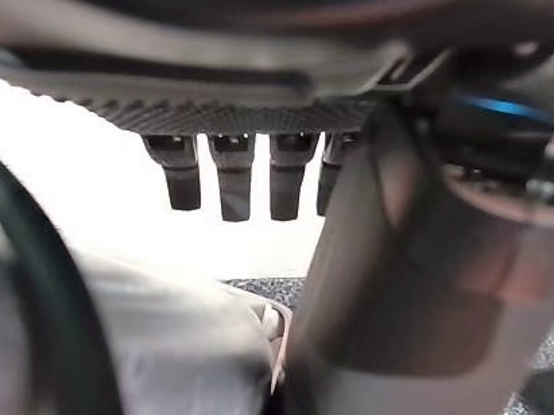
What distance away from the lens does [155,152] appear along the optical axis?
136mm

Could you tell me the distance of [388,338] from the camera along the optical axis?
6.3 centimetres

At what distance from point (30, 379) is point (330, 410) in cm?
5.0

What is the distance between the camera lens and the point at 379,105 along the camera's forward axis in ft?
0.217

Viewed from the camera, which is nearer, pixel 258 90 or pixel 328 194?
pixel 258 90

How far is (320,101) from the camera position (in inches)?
2.66

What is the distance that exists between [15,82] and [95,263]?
3.1cm

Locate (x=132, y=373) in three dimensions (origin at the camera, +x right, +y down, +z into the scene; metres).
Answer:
(-0.022, 0.026, 0.061)

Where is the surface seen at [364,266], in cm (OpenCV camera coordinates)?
(1.4, 0.9, 6.4)

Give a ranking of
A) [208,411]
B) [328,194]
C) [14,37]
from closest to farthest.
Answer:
[14,37]
[208,411]
[328,194]

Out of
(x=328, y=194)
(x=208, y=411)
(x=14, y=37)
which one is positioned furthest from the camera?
(x=328, y=194)

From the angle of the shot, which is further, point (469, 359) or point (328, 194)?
point (328, 194)

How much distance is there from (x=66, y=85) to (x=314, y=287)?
0.055m

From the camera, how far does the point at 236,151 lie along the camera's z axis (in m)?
0.141

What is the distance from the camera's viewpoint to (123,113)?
0.080 meters

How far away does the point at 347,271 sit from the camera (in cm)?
6.8

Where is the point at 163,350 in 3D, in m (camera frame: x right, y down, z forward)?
(-0.019, 0.025, 0.068)

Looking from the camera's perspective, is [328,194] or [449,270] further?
[328,194]

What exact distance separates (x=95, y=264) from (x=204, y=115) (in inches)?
1.35

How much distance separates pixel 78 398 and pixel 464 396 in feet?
0.192

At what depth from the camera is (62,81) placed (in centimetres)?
6.2

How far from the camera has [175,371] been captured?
0.069 metres
